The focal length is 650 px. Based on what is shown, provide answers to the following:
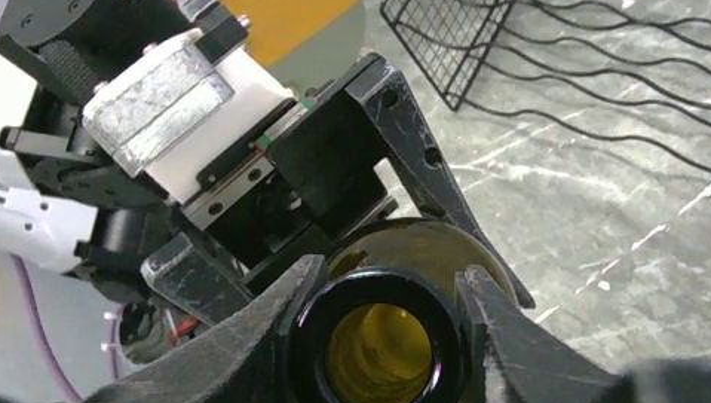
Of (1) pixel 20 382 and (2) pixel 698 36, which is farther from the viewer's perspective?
(1) pixel 20 382

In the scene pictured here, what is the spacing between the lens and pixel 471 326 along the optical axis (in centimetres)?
11.2

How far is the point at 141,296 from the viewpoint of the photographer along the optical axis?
1.830 ft

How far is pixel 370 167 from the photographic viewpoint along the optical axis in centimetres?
28.7

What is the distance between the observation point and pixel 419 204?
0.939 ft

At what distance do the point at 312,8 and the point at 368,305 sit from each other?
1.585ft

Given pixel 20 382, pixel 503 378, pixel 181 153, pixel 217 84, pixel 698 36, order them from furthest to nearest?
1. pixel 20 382
2. pixel 698 36
3. pixel 181 153
4. pixel 217 84
5. pixel 503 378

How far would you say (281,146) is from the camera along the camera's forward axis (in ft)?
0.837

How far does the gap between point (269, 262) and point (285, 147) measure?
0.057 metres

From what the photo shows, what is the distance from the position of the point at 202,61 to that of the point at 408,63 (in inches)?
17.95

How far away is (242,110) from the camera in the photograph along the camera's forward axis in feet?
0.829

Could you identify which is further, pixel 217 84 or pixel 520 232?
pixel 520 232

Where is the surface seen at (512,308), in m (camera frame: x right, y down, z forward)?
(0.026, 0.018, 0.106)

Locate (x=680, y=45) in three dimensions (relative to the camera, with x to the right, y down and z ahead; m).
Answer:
(0.270, -0.130, 0.509)

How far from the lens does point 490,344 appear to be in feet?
0.297

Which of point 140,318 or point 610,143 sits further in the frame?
point 140,318

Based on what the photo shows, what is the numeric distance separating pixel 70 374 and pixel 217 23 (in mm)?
581

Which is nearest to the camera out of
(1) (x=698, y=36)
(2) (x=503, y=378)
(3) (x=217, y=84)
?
(2) (x=503, y=378)

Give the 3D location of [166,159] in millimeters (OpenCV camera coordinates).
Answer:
(-69, -15, 247)

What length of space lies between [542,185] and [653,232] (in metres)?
0.097

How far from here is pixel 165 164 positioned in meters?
0.247

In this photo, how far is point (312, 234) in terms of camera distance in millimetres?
295

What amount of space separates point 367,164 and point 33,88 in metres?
0.190
